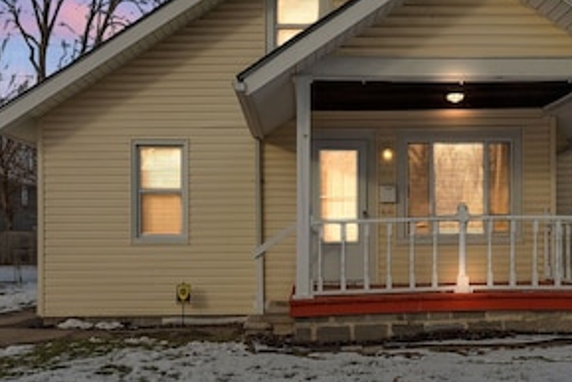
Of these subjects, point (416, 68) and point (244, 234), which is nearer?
point (416, 68)

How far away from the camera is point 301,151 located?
782 cm

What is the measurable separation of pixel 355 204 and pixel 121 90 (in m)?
4.23

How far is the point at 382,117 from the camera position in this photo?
10.2 m

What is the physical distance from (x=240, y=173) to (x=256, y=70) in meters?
3.16

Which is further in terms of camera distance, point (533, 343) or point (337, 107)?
point (337, 107)

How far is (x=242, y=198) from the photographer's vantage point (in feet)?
34.4

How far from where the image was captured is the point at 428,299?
24.8ft

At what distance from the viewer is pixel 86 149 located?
10.6m

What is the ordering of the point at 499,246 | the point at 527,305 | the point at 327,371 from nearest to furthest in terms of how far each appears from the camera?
1. the point at 327,371
2. the point at 527,305
3. the point at 499,246

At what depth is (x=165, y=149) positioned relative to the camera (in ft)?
35.1

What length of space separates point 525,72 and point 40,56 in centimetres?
2237

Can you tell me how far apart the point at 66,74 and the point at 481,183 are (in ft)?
22.2

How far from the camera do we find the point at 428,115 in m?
10.1

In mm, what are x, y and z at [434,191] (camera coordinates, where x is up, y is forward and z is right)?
(-9, 10131, 2427)

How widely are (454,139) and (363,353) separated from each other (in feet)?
15.1

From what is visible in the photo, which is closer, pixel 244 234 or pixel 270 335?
pixel 270 335

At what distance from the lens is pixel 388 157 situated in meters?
10.2

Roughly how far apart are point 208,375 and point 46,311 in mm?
5401

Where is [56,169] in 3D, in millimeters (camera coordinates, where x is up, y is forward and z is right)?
(324, 10496, -3668)

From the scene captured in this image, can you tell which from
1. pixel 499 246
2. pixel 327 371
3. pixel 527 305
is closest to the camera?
pixel 327 371

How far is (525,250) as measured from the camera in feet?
33.2

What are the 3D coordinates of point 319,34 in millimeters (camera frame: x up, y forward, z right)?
(1809, 7520, 412)
